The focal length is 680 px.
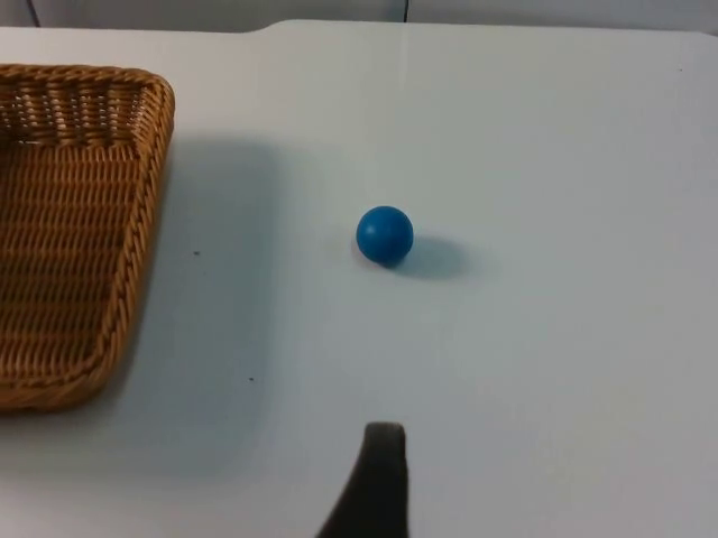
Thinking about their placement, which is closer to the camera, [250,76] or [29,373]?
[29,373]

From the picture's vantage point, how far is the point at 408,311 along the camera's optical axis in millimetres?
499

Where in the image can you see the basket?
(150,169)

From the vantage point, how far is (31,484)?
0.406 metres

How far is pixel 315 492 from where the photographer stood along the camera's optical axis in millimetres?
411

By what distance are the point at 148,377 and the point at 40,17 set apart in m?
0.514

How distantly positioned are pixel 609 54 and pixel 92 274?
1.830ft

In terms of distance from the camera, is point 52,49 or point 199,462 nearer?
point 199,462

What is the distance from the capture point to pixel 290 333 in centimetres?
48.2

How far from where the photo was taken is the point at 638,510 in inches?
16.29

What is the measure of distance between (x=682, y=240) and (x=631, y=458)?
0.693 ft

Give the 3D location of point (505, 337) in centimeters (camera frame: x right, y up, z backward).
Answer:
(10.5, -3.5, -48.9)

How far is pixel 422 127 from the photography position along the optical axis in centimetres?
63.3

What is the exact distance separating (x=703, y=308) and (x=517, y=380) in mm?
163

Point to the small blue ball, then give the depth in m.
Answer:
(384,234), 0.497 m

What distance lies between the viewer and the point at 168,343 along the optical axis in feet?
1.547

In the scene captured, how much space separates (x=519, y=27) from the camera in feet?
2.447

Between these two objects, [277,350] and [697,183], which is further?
[697,183]

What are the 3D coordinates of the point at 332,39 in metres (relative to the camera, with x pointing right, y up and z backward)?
(-0.026, 0.259, -0.715)
